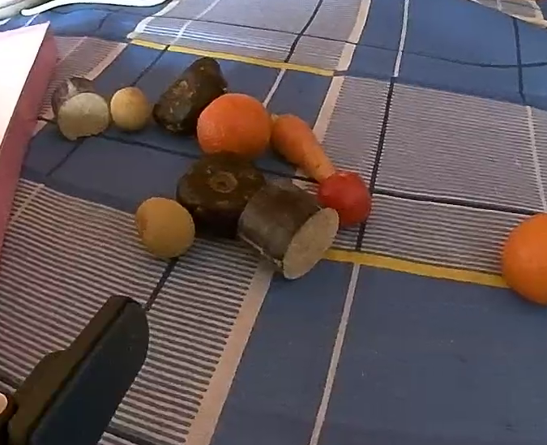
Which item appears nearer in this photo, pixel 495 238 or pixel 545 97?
pixel 495 238

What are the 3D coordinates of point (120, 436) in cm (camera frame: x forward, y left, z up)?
(16.3, 5.7, -7.8)

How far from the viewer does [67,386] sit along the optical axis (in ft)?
0.259

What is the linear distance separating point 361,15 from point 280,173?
20.8 cm

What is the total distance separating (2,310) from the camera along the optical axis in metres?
0.199

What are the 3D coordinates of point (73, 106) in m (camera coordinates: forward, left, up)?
(0.268, 0.118, 0.063)

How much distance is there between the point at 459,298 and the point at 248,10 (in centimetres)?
31.2

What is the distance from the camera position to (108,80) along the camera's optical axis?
1.085ft

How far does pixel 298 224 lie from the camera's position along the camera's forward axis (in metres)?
0.195

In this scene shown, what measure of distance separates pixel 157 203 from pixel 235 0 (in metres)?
0.278

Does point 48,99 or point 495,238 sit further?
point 48,99

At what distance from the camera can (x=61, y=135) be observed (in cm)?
28.7

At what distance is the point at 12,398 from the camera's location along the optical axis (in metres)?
0.074

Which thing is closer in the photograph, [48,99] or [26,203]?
[26,203]

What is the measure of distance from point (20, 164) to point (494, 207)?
0.263 meters

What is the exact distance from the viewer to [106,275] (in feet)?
0.710

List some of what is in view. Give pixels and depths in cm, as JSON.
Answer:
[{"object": "carrot", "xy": [305, 146], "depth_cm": 25.8}, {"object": "red tomato", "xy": [346, 198], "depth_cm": 22.5}]

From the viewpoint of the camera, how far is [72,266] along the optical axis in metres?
0.219
